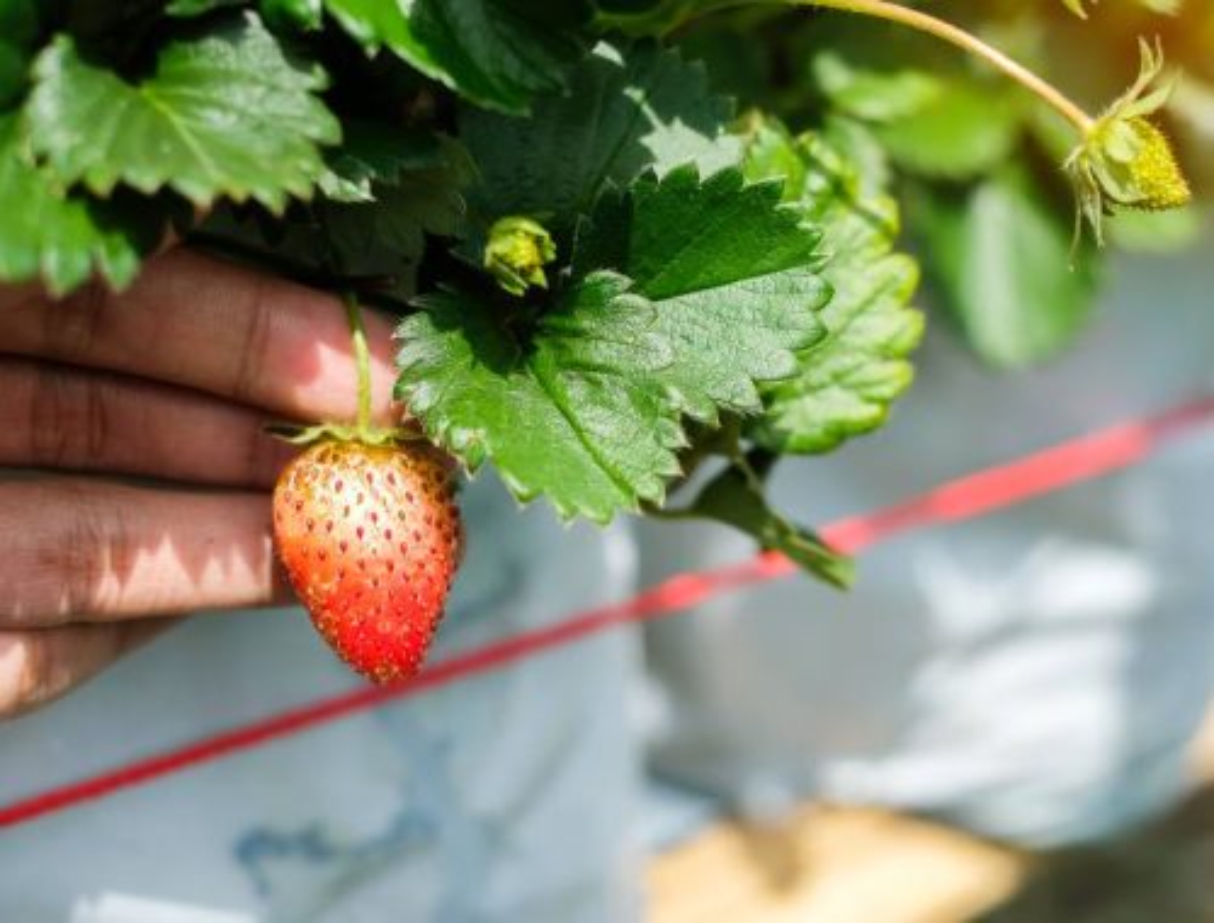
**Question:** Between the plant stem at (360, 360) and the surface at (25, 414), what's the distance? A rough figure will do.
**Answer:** 48 mm.

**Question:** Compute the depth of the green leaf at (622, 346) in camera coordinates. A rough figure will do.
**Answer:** 348 mm.

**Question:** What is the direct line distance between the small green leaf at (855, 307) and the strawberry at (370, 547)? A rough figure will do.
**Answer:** 76 mm.

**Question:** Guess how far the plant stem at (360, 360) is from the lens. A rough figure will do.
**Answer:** 356 mm.

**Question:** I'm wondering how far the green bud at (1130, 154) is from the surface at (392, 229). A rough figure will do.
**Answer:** 91 mm.

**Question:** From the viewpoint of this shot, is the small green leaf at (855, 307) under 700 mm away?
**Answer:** Yes.

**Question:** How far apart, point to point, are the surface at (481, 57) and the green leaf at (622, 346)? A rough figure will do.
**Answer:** 40 mm.

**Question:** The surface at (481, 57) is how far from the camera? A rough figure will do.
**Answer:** 334 mm.

